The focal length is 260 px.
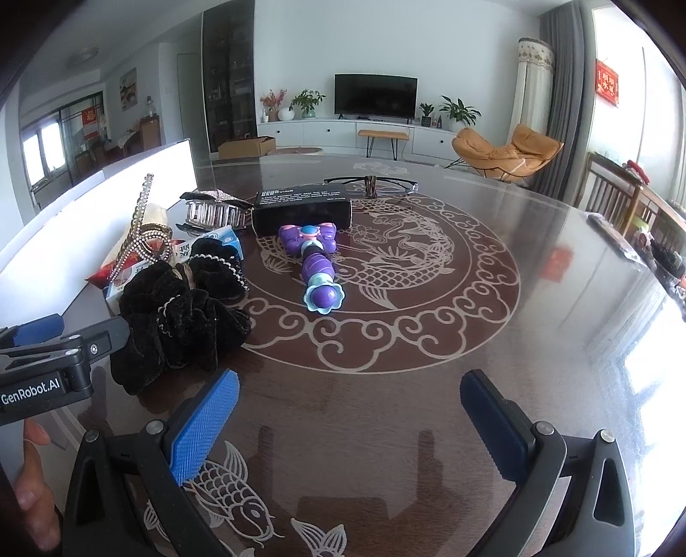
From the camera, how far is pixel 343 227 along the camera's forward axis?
27.2 centimetres

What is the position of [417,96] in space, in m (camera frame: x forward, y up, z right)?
(2.111, 2.066, 0.729)

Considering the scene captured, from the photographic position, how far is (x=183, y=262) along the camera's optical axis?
0.634 feet

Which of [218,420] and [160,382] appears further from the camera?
[160,382]

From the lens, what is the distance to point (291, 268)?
0.224 m

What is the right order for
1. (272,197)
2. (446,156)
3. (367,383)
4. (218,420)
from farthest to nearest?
(446,156)
(272,197)
(367,383)
(218,420)

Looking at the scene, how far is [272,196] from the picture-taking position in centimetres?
26.4

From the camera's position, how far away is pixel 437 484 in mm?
100

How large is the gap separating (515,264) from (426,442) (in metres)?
0.215

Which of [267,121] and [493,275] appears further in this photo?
[267,121]

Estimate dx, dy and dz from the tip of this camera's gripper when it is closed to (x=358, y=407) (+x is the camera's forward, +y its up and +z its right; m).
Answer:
(0.005, -0.025, 0.005)

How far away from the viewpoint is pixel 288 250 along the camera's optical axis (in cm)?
21.8

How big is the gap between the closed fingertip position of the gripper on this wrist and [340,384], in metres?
0.022

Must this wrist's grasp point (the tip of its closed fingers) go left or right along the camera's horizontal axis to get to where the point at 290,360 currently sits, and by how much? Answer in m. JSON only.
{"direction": "left", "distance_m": 0.036}

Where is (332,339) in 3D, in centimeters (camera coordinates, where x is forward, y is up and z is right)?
(16.9, -2.9, -1.0)

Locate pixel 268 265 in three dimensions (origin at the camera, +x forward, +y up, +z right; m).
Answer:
(0.227, 0.026, -0.070)

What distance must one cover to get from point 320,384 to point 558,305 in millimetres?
228

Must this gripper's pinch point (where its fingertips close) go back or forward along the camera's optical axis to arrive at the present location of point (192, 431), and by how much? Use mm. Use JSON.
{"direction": "back", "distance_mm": 62}

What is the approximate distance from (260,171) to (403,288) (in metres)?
0.412

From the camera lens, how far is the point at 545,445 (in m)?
0.051

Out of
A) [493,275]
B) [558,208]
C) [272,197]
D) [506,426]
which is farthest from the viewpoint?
[558,208]

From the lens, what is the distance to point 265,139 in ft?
7.874

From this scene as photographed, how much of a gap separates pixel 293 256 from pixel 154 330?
5.58 inches

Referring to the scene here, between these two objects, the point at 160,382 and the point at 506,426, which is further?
the point at 160,382

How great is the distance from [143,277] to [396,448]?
0.207m

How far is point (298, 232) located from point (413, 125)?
8.963 feet

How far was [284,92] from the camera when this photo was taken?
233.3cm
